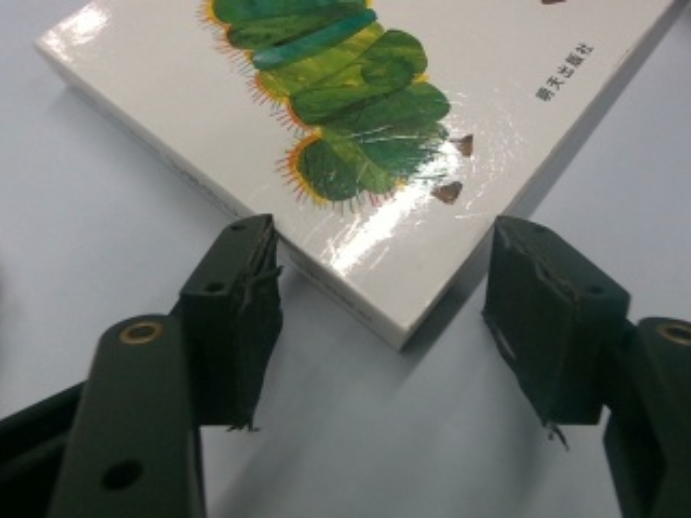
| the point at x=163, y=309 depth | 4.5 inches |
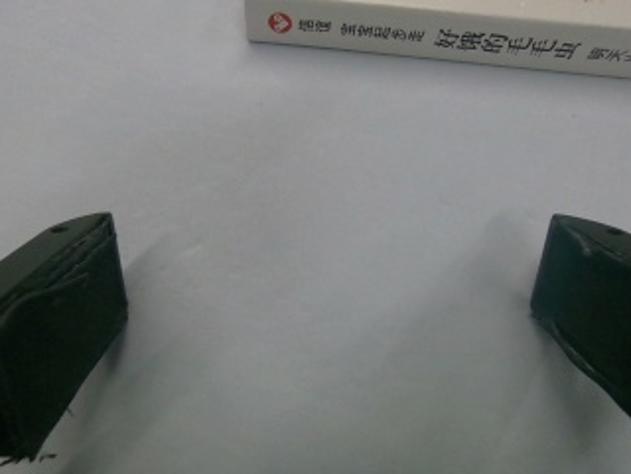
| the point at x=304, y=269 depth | 4.0 inches |
